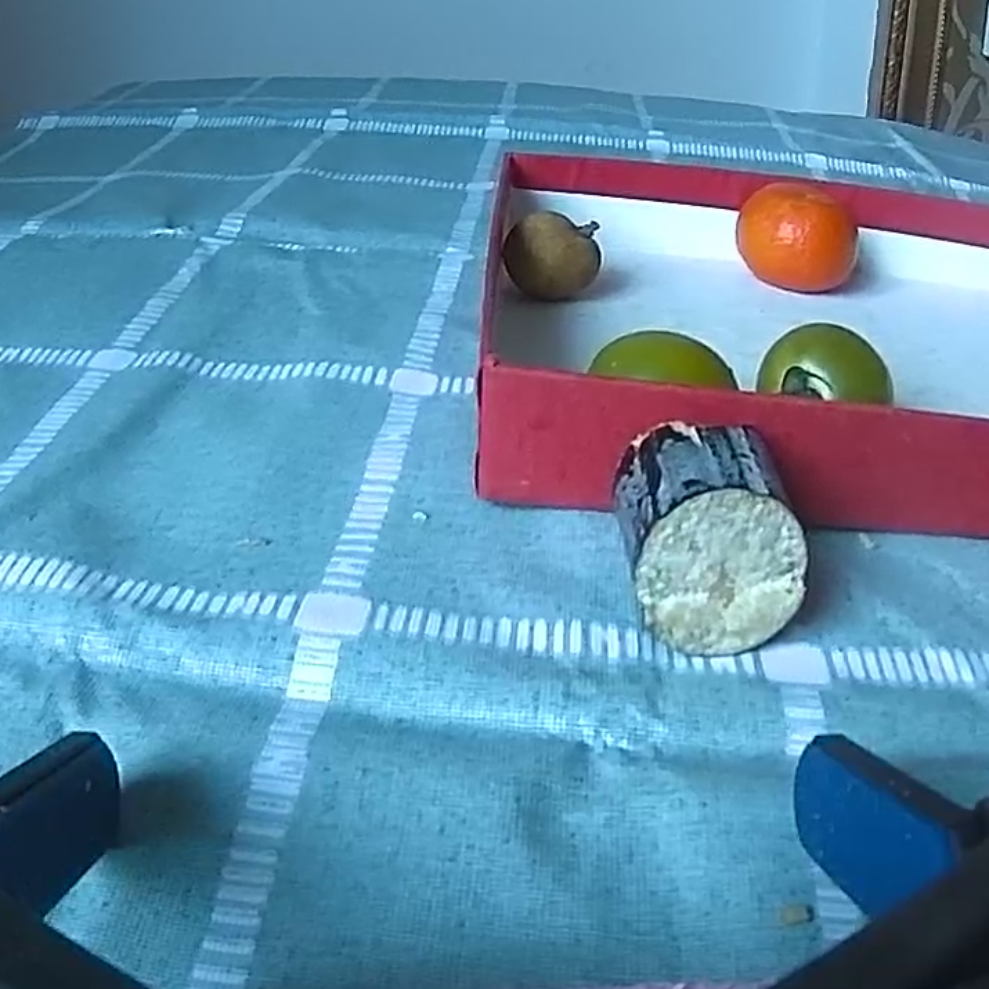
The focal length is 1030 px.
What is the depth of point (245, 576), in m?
0.207
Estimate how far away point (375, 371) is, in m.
0.290
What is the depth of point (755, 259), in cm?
34.5
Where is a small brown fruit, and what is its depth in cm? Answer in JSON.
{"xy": [553, 262], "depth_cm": 31.8}
